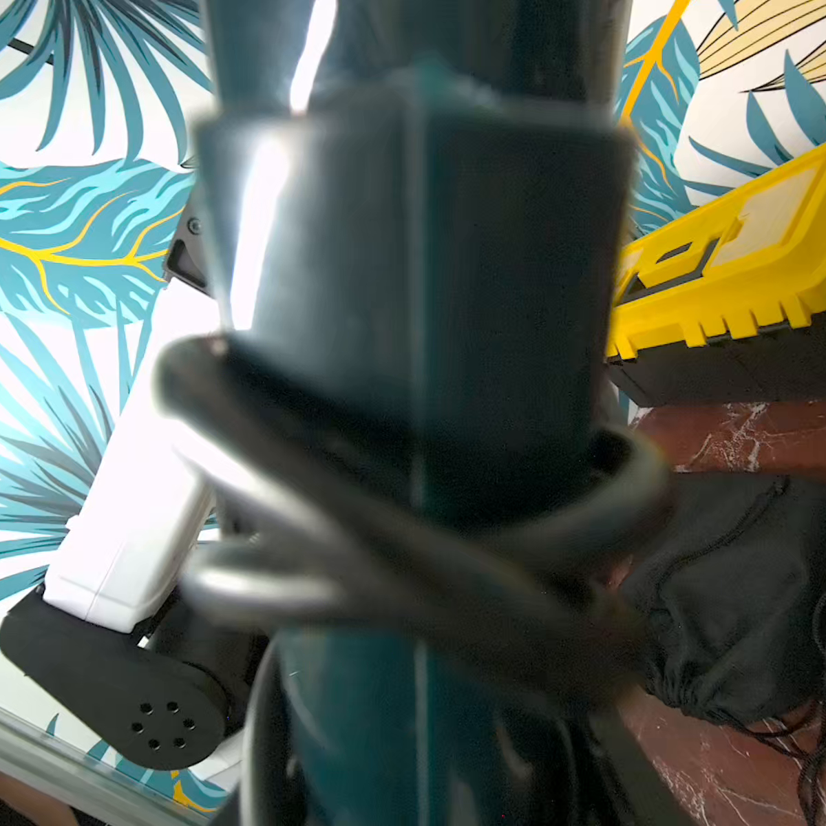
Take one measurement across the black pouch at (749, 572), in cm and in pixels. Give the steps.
Actual size ≈ 19.5 cm
Edges: (685, 713), (794, 476)
Size in the image = √((794 − 685)² + (713 − 476)²) = 261 px
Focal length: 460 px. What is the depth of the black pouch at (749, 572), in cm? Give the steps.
Depth = focal length × actual size / size in the image = 460 × 19.5 / 261 = 34.4 cm
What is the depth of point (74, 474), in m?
0.562
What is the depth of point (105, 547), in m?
0.238
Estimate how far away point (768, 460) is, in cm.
49.1
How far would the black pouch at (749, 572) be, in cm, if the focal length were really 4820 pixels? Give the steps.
Depth = focal length × actual size / size in the image = 4820 × 19.5 / 261 = 360.1 cm
